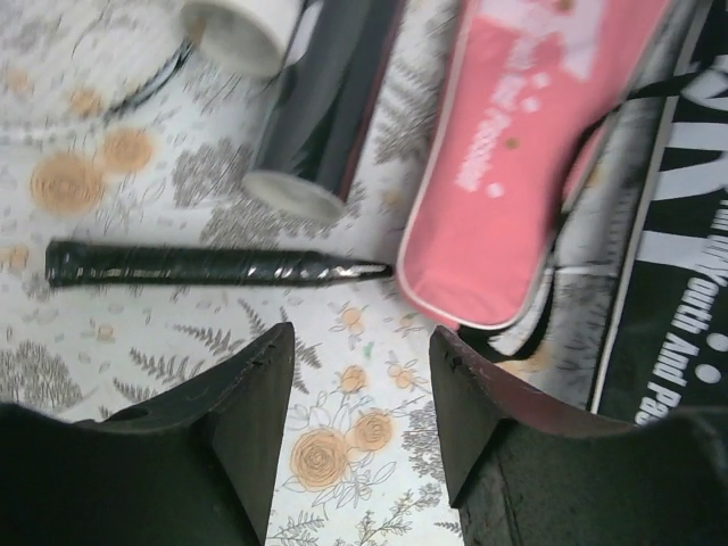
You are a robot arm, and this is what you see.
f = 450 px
Prompt: If a scanner read this picture from top to bottom, which of the racket handle at x=216, y=265 or the black tube at x=324, y=104 would get scanned last?
Response: The racket handle.

Prompt: If this photo were printed on thin paper and viewed from the printed side, on which side would the racket handle at x=216, y=265 be: right or left?
Response: Left.

